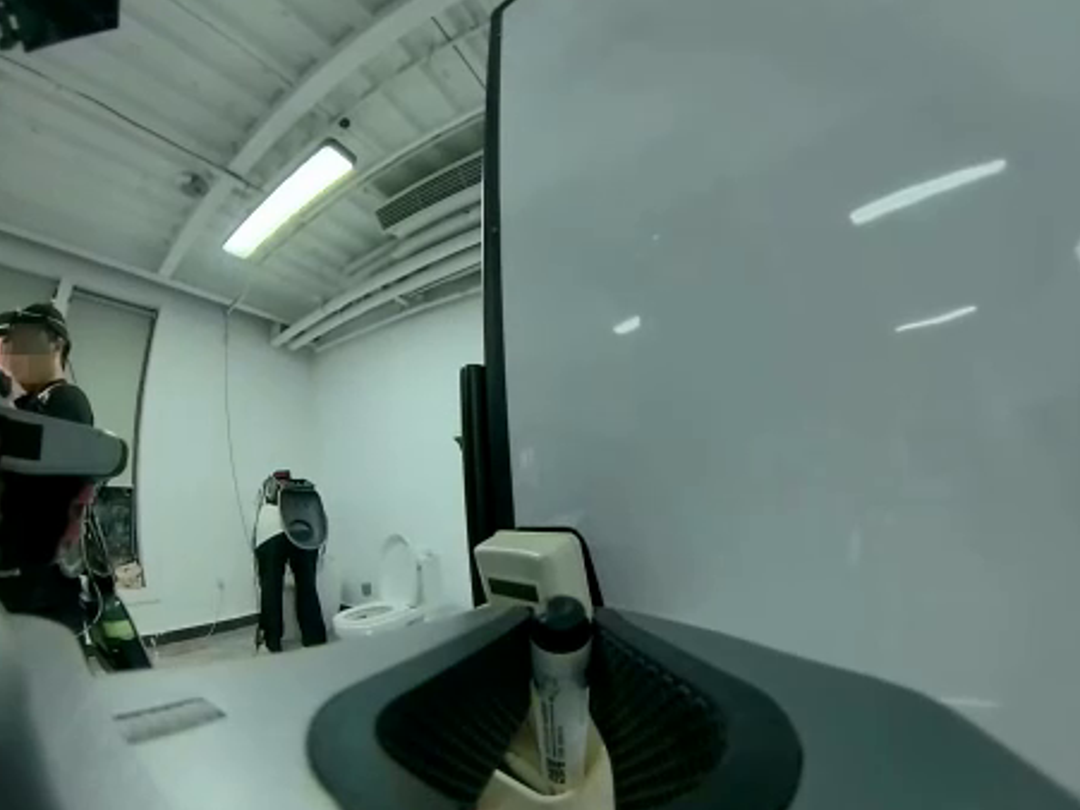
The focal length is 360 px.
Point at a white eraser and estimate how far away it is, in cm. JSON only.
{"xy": [530, 566], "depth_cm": 16.6}
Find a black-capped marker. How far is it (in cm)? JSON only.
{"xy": [559, 686], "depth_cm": 9.6}
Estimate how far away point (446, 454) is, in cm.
247.6
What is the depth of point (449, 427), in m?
2.486
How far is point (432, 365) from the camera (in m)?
2.577
